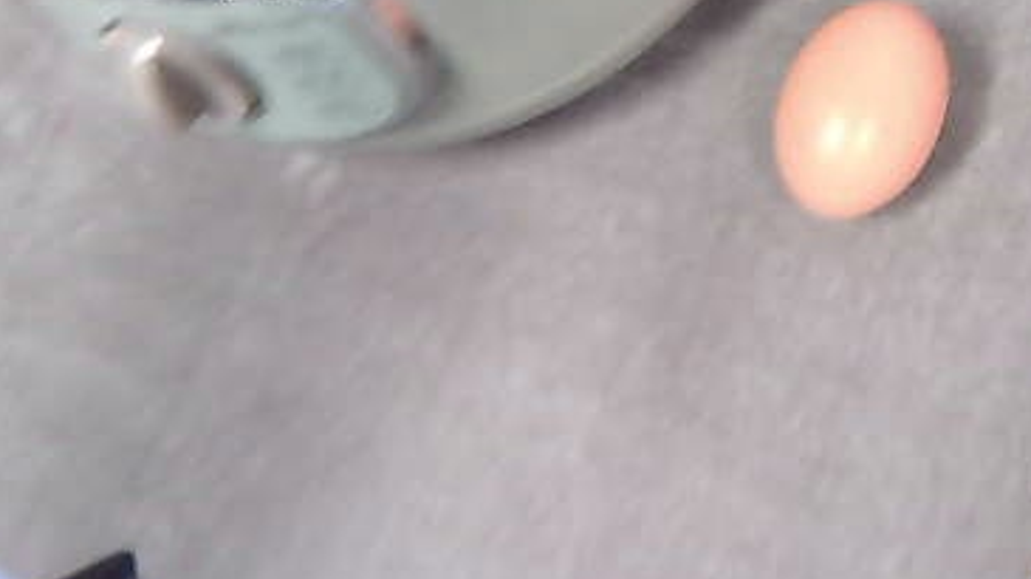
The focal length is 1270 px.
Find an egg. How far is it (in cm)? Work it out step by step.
Location: (865, 91)
Edge pixels: (810, 210), (912, 6)
Size in pixels = √((912 - 810)² + (210 - 6)²) = 228 px
Real size ≈ 5.9 cm
Depth = focal length · real size / size in pixels = 1270 · 5.9 / 228 = 32.9 cm
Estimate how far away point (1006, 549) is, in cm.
31.6
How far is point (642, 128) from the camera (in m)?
0.382
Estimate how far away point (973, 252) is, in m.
0.340
